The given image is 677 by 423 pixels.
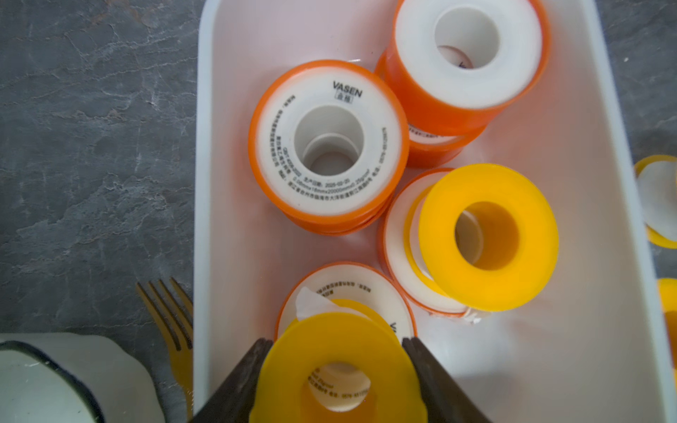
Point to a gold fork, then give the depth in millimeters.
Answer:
(172, 322), 144 millimeters

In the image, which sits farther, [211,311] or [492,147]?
[492,147]

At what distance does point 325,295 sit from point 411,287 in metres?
0.04

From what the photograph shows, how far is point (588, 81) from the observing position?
0.10 m

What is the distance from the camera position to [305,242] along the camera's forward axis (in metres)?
0.14

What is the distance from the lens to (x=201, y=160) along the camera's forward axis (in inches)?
3.52

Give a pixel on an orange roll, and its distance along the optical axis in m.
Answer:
[352, 286], 0.120 m

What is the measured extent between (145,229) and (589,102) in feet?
0.79

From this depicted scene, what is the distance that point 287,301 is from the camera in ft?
0.38

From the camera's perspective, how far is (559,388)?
0.11 meters

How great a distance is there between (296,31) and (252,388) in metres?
0.16

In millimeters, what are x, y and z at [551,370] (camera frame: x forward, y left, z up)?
(115, -105, -72)

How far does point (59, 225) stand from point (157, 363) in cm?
10.7

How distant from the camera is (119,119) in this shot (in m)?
0.16

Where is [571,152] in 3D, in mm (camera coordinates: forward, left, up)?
(103, -102, 25)

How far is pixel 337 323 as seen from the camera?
80 millimetres

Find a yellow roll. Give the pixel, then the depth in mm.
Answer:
(293, 366), 78 mm

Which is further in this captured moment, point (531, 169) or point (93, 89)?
point (93, 89)

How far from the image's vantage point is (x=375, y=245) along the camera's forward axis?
144 mm

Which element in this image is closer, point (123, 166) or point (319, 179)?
point (319, 179)
